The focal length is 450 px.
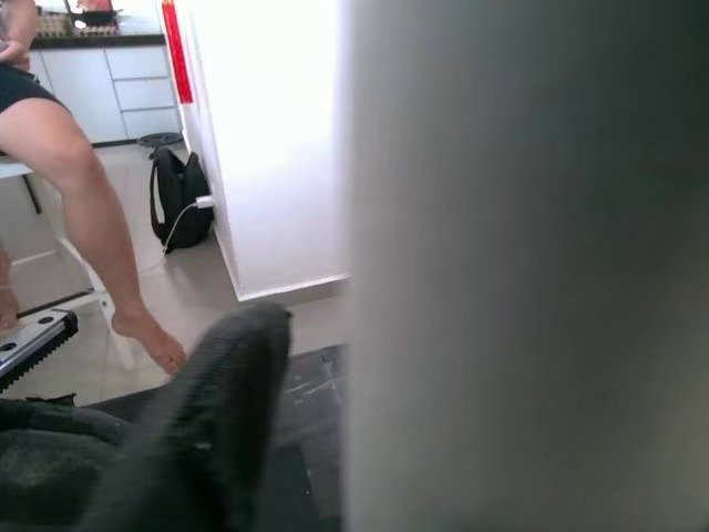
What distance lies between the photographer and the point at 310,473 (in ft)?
0.719

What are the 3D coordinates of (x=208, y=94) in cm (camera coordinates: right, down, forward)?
(-32.6, -37.9, 101.9)

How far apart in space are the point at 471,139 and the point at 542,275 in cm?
1.3

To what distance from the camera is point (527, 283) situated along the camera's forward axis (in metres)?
0.040

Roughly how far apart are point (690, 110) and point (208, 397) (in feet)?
0.224

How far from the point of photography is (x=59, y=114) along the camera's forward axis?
0.869m

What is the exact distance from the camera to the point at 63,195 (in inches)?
35.12

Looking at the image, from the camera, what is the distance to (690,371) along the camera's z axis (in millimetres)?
40

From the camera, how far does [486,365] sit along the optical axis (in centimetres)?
4.3

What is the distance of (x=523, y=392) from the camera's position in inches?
1.69

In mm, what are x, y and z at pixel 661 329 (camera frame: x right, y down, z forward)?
(27, 6, 39)

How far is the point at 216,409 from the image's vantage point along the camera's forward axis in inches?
2.73

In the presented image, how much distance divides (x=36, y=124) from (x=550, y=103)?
1.032 metres

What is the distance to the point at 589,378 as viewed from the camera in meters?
0.042

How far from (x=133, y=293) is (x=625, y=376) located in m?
1.111

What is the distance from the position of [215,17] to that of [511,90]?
109.0 cm

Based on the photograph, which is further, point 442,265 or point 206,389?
point 206,389

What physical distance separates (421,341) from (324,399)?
0.226m

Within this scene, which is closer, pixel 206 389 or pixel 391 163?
pixel 391 163

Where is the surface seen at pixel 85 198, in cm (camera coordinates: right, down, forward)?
(-53.7, -12.6, 90.3)
